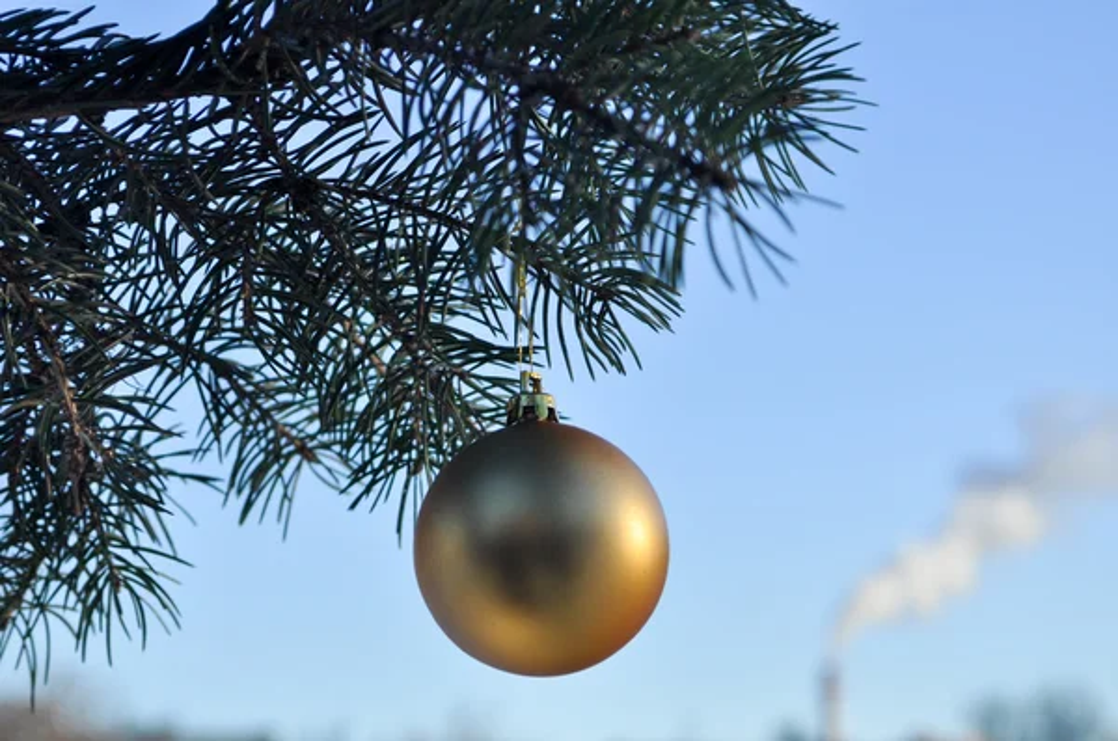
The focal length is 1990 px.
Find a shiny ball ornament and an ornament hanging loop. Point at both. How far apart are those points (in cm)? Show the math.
Shiny ball ornament: pixel (541, 548), depth ≈ 44.9 cm
Ornament hanging loop: pixel (528, 377), depth ≈ 50.3 cm
Difference across the image ≈ 3.9 cm
Depth difference = 50.3 - 44.9 = 5.4 cm
Total distance = sqrt(difference across the image^2 + depth difference^2) = sqrt(3.9^2 + 5.4^2) = 6.7 cm
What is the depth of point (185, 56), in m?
0.478
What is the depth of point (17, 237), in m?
0.500
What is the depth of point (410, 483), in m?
0.581
